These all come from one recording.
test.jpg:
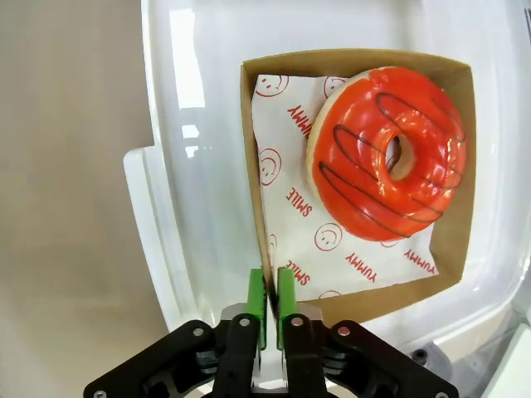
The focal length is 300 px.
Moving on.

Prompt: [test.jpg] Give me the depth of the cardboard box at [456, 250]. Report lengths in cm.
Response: 16.8cm

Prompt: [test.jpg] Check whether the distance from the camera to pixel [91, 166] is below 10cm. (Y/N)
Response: N

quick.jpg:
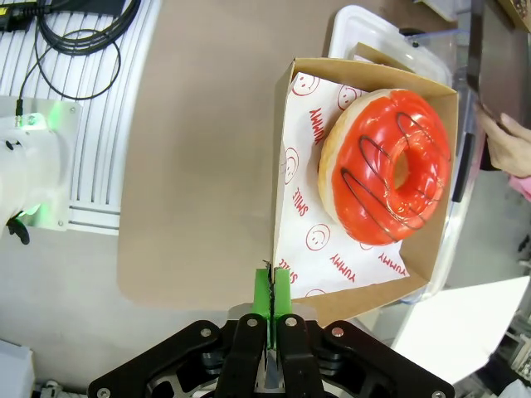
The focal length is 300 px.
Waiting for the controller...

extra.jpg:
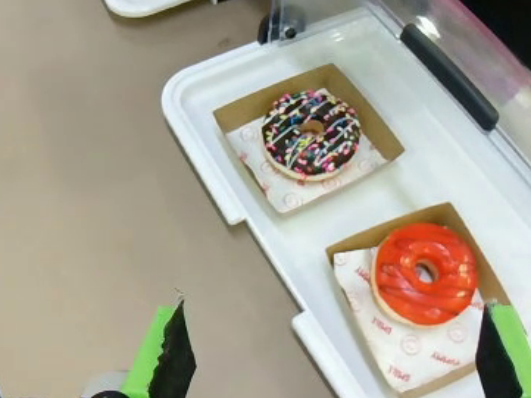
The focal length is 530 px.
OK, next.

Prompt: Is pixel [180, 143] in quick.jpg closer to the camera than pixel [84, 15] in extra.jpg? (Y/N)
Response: Y

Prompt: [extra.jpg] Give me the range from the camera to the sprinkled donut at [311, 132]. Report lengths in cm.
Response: 49.3cm

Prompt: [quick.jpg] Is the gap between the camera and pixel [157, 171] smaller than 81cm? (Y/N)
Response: Y

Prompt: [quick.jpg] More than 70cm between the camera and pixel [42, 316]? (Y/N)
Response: Y

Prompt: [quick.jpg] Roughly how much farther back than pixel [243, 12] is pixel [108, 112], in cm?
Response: 9.9cm

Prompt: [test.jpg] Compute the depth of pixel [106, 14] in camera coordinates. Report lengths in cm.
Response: 12.3cm

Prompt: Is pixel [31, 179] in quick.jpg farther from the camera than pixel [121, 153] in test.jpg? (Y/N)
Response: Y

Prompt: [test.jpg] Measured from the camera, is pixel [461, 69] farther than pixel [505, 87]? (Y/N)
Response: N

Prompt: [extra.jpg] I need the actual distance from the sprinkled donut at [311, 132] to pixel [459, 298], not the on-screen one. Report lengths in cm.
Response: 20.2cm

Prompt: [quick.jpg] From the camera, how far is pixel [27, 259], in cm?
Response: 112.4cm

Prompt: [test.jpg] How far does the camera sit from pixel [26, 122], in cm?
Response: 13.1cm

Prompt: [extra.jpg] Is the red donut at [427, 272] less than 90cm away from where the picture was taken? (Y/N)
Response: Y

